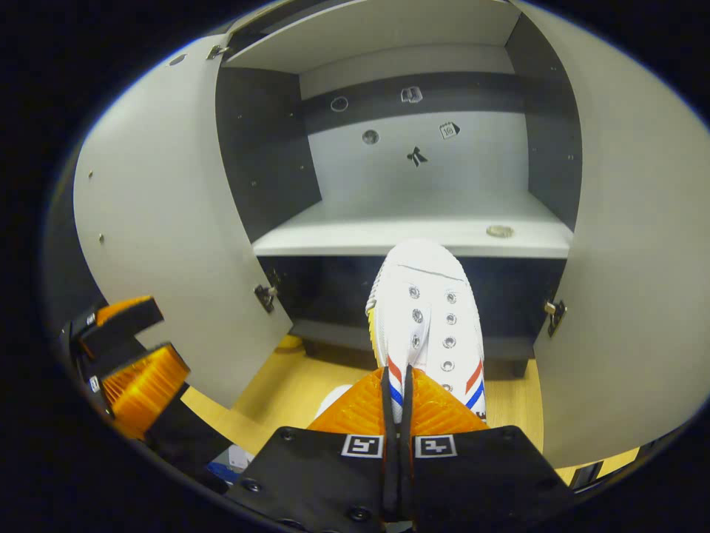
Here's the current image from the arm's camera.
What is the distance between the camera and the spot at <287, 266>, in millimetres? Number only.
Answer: 447
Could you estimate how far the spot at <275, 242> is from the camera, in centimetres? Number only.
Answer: 36
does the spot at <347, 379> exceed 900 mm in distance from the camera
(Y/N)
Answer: N
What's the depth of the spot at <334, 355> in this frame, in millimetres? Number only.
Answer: 486
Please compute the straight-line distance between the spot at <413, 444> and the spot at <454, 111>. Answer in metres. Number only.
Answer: 0.54
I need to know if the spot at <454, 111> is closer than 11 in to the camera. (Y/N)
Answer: N
